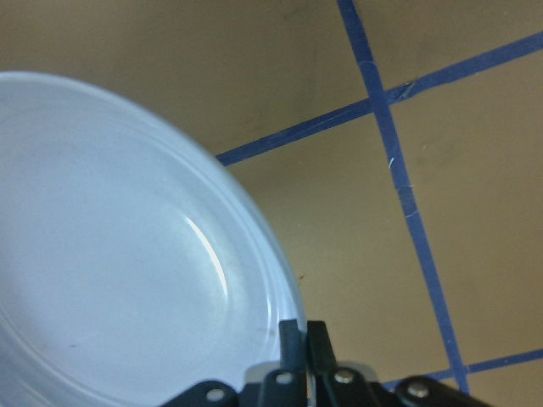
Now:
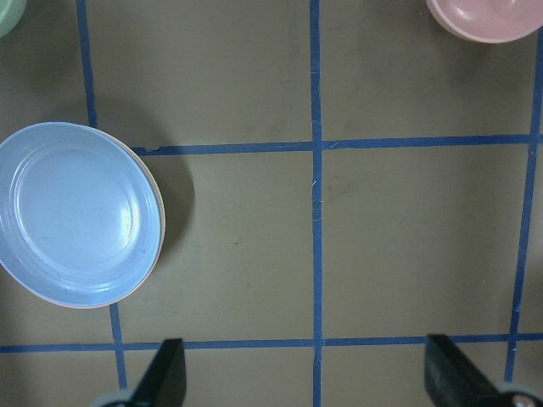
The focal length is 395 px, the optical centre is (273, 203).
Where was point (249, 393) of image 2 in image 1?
out of view
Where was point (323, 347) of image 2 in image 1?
[468, 375]
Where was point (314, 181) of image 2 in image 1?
[390, 158]
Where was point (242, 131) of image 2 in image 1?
[251, 120]
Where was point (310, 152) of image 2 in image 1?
[371, 115]
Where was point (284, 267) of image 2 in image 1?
[381, 291]
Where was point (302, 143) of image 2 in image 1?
[353, 106]
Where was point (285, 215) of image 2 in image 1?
[359, 222]
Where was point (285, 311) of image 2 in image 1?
[399, 344]
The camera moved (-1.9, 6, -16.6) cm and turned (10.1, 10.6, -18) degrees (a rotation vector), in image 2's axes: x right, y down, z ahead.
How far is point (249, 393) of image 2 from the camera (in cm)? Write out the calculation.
Same point in image 1: out of view, so can't triangulate
Depth: about 50.0 cm
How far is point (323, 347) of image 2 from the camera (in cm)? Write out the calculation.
Same point in image 1: (468, 375)
Lens distortion: small
With the camera's turn undone = (468, 375) rotated by (-10.1, -10.6, 18) degrees = (326, 496)
Disparity in y = 496 - 347 = 149 px
Pixels from centre = 496 - 203 = 293 px
Depth = (focal length * move down - pixels from centre * move ahead) / disparity = (395 * 6 - 293 * (-16.6)) / 149 = (2370 - (-4863.8)) / 149 = 7233.8 / 149 = 48.5 cm
